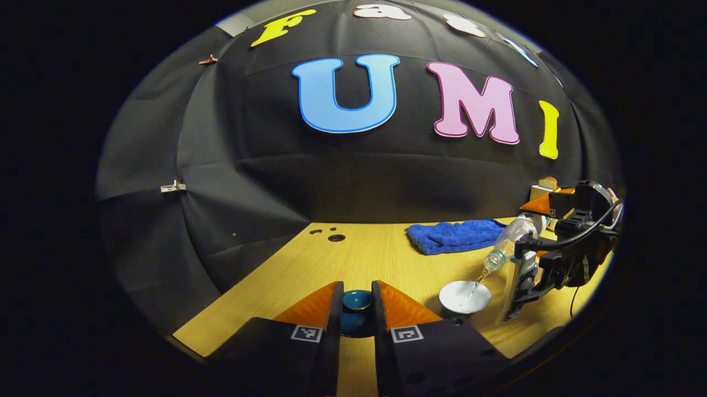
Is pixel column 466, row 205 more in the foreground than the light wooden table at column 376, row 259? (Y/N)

N.

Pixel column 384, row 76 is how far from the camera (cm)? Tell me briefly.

The estimated depth of pixel column 384, row 76 from the camera is 37.6 centimetres.

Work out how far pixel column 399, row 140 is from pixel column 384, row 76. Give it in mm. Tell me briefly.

Pixel column 399, row 140 and pixel column 384, row 76 sit about 227 millimetres from each other.

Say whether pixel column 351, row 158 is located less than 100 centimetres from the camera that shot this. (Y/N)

Y.

